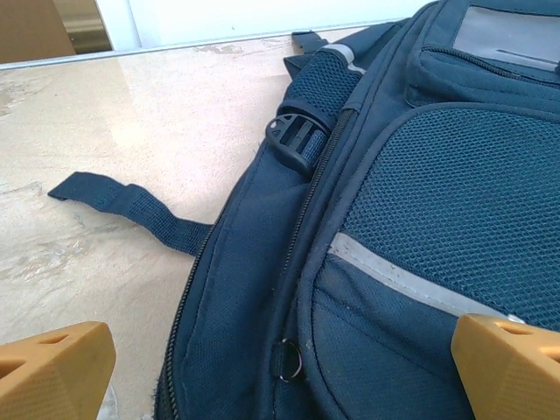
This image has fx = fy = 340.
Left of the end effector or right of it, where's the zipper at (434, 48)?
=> right
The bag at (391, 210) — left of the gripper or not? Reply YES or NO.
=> NO
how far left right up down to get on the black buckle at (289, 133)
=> 5 millimetres to the right, then 25 millimetres up
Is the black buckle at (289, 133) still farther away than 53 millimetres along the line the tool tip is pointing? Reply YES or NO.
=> YES
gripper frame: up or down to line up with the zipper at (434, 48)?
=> up
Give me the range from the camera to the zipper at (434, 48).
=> 194 millimetres
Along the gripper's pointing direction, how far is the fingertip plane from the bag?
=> 40 millimetres
